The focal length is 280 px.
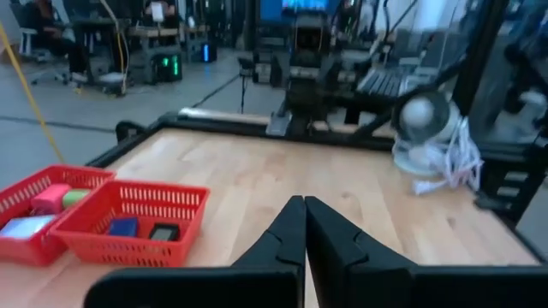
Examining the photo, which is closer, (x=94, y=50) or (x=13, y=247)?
(x=13, y=247)

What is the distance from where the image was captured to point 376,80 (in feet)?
3.272

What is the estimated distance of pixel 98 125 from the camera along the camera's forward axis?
9.148 ft

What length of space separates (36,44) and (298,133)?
4953mm

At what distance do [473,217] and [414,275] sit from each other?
1.767 feet

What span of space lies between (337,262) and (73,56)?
191.48 inches

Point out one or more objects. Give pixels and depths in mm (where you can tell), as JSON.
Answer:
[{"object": "red two-compartment tray", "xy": [163, 201], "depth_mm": 400}, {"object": "cable", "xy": [463, 159]}]

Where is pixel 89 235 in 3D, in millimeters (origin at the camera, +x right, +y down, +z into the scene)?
(-205, 86, 301)

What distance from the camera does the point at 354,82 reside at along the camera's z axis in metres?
0.466

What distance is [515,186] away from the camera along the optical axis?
660 millimetres

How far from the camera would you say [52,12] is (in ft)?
12.150

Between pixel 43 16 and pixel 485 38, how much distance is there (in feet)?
16.652

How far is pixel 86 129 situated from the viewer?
8.752 feet

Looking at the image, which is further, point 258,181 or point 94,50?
point 94,50

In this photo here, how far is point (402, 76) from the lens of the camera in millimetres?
1149

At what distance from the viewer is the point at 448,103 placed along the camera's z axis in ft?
1.715

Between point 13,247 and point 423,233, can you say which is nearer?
point 13,247

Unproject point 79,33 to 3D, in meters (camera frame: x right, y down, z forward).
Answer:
(-2.606, -1.630, 3.625)
